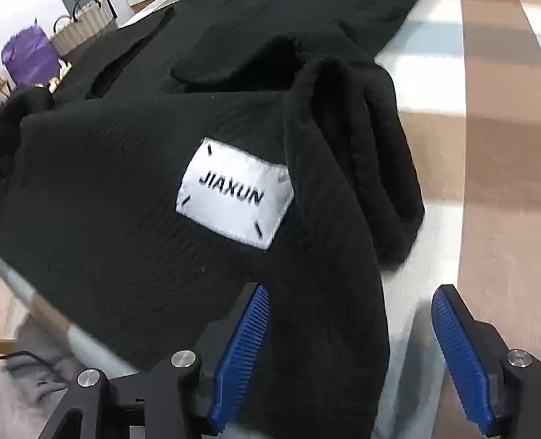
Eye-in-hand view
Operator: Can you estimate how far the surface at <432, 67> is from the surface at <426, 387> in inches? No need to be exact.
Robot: The straight-line distance between the surface at <426, 387> and the surface at <432, 67> is 8 in.
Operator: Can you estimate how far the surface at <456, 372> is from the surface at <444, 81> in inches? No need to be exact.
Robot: The straight-line distance between the surface at <444, 81> and the surface at <456, 372> is 7 in.
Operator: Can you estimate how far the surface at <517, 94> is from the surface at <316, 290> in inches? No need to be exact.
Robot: The straight-line distance between the surface at <316, 290> and the surface at <517, 94> is 7 in.
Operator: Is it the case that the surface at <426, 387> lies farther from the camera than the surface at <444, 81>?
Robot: No.
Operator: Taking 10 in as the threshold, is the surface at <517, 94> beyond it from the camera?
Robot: No.
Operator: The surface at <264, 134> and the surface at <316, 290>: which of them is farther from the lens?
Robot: Looking at the surface at <264, 134> and the surface at <316, 290>, the one further back is the surface at <264, 134>.
